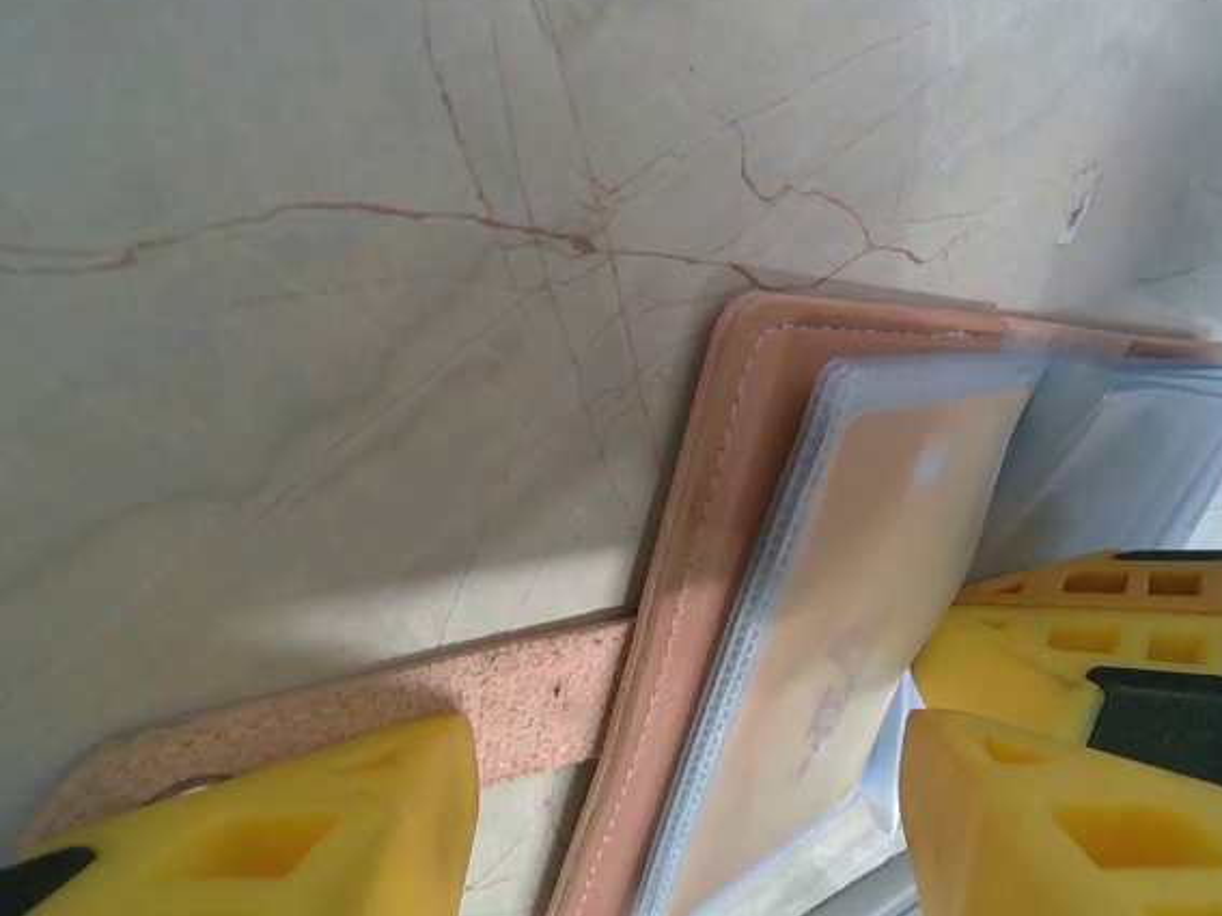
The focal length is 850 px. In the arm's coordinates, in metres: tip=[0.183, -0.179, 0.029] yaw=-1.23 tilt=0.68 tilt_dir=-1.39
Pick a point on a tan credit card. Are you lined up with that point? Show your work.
Tan credit card: at (863, 563)
Spot straight below the gripper: (598, 667)
Error right in the image ~ 0.038 m
Error up in the image ~ 0.002 m
Image right, in the arm's axes = (cos(yaw), sin(yaw)) = (cos(-1.23), sin(-1.23)) = (0.334, -0.942)
Image up, in the arm's axes = (-sin(yaw), cos(yaw)) = (0.942, 0.334)
Move = error right * image right + error up * image up = 0.038 * (0.334, -0.942) + 0.002 * (0.942, 0.334) = (0.015, -0.035) m
New position = tip + move = (0.183, -0.179) + (0.015, -0.035) = (0.198, -0.214) m
Length of the move = sqrt(0.015**2 + (-0.035)**2) = 0.038 m
Lined up (within 0.02 m)? 0.038 >= 0.02, so no
